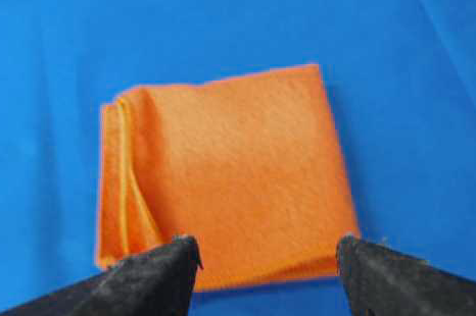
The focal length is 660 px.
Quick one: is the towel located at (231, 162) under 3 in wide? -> no
